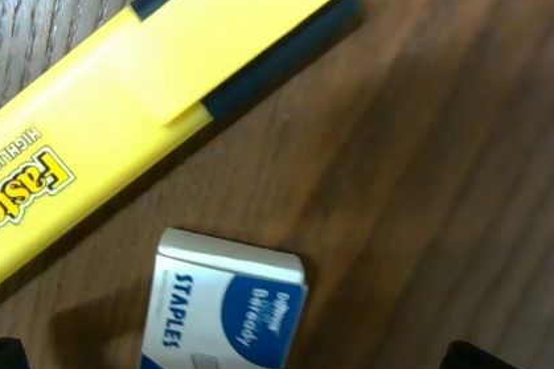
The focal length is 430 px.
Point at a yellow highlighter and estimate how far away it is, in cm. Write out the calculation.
Location: (180, 58)
Edges: (44, 74), (125, 185)
Span in the image = √((125 - 44)² + (185 - 74)²) = 137 px
Actual span ≈ 2.4 cm
Depth = focal length × actual span / span in the image = 430 × 2.4 / 137 = 7.5 cm
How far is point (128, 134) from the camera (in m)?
0.076
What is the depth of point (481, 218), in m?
0.101
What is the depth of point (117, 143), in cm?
7.7
